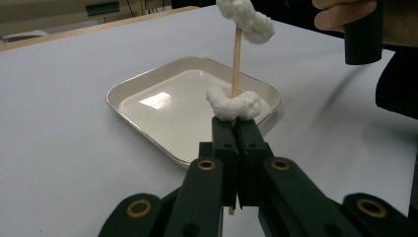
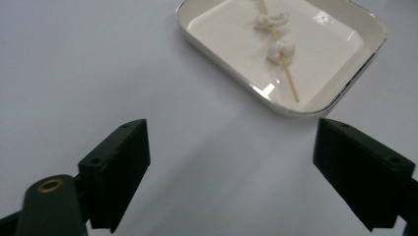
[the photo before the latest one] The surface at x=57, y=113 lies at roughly 22.4 centimeters from the camera.
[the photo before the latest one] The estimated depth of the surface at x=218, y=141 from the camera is 8.3 centimeters.
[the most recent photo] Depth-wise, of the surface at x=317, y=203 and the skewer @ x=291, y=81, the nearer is the surface at x=317, y=203.
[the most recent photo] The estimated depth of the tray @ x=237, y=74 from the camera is 15.8 centimeters.
